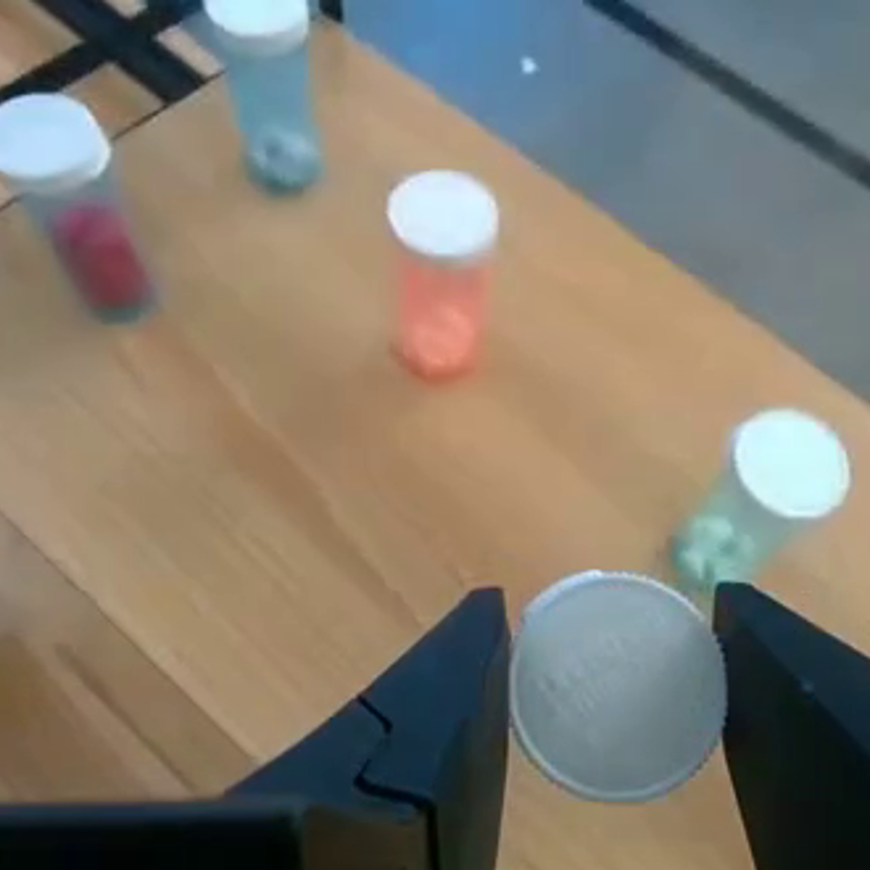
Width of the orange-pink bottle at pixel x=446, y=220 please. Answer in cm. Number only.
2.2
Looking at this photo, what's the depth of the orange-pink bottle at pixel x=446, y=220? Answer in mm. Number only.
204
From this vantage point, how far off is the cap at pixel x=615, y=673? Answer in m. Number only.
0.092
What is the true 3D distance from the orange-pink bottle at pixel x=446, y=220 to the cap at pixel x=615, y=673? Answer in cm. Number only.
14.3
